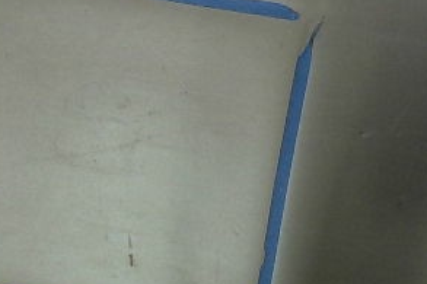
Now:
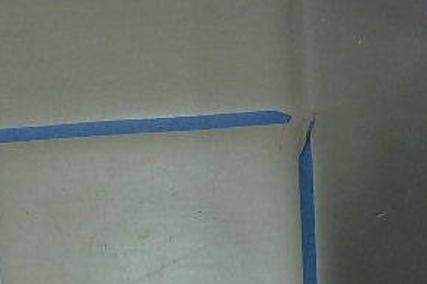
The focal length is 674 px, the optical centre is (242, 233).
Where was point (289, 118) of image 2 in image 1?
[297, 16]
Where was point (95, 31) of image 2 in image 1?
out of view
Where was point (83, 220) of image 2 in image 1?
[65, 75]
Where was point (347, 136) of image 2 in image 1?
[351, 47]
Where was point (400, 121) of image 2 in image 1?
[406, 44]
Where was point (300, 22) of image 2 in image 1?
out of view
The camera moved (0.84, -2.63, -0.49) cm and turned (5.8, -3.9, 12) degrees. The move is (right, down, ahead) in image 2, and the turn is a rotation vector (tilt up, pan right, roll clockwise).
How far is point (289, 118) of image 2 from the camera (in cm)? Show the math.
Same point in image 1: (297, 16)
Lens distortion: small
Without the rotation = (297, 16) rotated by (-5.8, 3.9, -12) degrees = (303, 77)
Disparity in y = 77 - 118 = -41 px
Pixels from centre = 77 - 233 = -156 px
Depth = (focal length × move down - pixels from centre × move ahead) / disparity = (674 × (-2.63) - (-156) × (-0.49)) / (-41) = (-1772.62 - 76.44) / (-41) = -1849.06 / (-41) = 45.1 cm
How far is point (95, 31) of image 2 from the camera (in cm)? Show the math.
Same point in image 1: out of view, so can't triangulate
Estimated depth ≈ 44.4 cm
